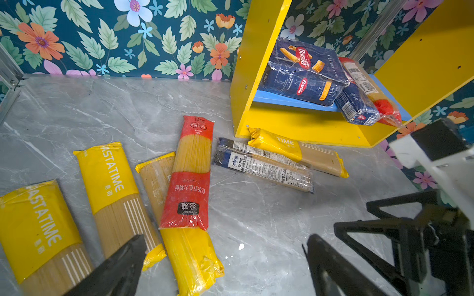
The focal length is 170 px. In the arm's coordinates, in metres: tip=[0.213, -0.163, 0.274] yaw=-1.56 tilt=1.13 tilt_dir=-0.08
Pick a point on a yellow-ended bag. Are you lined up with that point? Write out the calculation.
Yellow-ended bag: pixel (190, 256)
Where the gripper would land if lowered straight down: (196, 273)
Error right in the image ~ -0.014 m
Error up in the image ~ 0.022 m
Image right, in the arm's axes = (cos(yaw), sin(yaw)) = (cos(-1.56), sin(-1.56)) = (0.011, -1.000)
Image up, in the arm's axes = (-sin(yaw), cos(yaw)) = (1.000, 0.011)
Move = error right * image right + error up * image up = -0.014 * (0.011, -1.000) + 0.022 * (1.000, 0.011) = (0.022, 0.014) m
Goal = tip + move = (0.213, -0.163) + (0.022, 0.014) = (0.235, -0.149) m
Distance to move = sqrt(0.022**2 + 0.014**2) = 0.026 m
Lined up (within 0.02 m)? 0.026 >= 0.02, so no
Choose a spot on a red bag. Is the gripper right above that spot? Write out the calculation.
Red bag: pixel (191, 174)
Where the gripper would land if lowered straight down: (196, 273)
Error right in the image ~ -0.029 m
Error up in the image ~ 0.159 m
Image right, in the arm's axes = (cos(yaw), sin(yaw)) = (cos(-1.56), sin(-1.56)) = (0.011, -1.000)
Image up, in the arm's axes = (-sin(yaw), cos(yaw)) = (1.000, 0.011)
Move = error right * image right + error up * image up = -0.029 * (0.011, -1.000) + 0.159 * (1.000, 0.011) = (0.159, 0.031) m
Goal = tip + move = (0.213, -0.163) + (0.159, 0.031) = (0.372, -0.132) m
Distance to move = sqrt(0.159**2 + 0.031**2) = 0.162 m
Lined up (within 0.02 m)? 0.162 >= 0.02, so no
